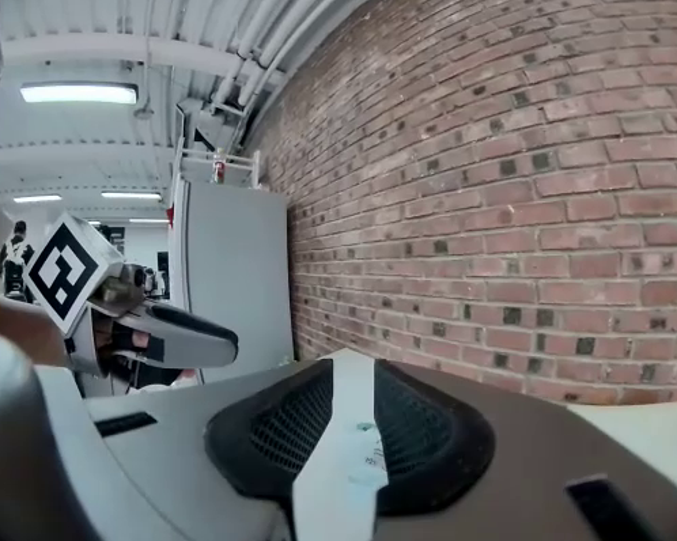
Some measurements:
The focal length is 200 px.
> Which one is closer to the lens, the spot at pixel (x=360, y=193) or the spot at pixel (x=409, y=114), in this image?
The spot at pixel (x=409, y=114).
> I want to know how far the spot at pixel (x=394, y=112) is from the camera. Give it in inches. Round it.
The depth is 23 in.
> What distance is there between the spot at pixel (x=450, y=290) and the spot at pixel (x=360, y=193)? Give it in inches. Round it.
Just about 19 in.
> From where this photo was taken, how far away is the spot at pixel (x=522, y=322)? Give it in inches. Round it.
15 in, roughly.
